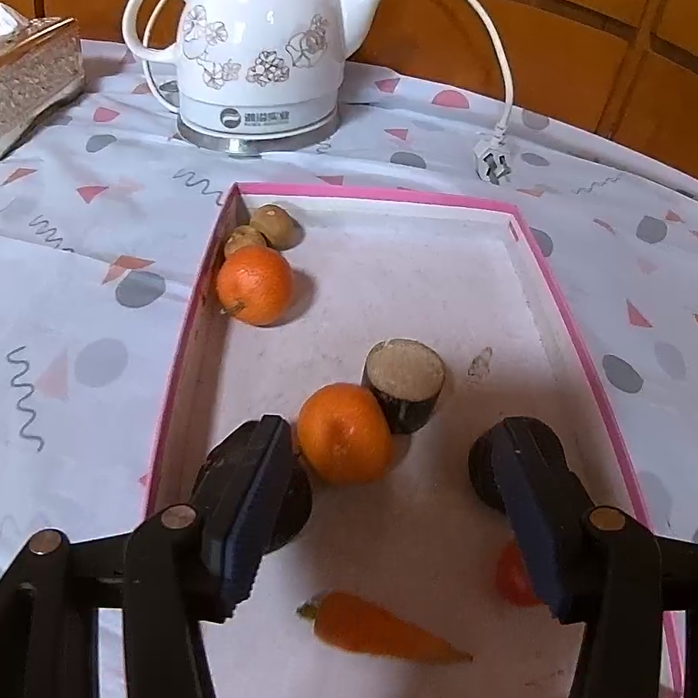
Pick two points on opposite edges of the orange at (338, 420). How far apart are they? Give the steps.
Physical span ≈ 3.8 cm
Opposite edges: (327, 386), (359, 482)
Span in pixels = sqrt((359 - 327)^2 + (482 - 386)^2) = 101 px
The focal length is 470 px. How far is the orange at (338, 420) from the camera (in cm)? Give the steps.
Depth = focal length * physical span / span in pixels = 470 * 3.8 / 101 = 17.7 cm
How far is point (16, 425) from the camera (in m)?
0.17
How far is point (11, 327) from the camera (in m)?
0.20
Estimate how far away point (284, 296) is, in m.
0.22
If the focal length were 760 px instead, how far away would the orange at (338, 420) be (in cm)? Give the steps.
Depth = focal length * physical span / span in pixels = 760 * 3.8 / 101 = 28.6 cm
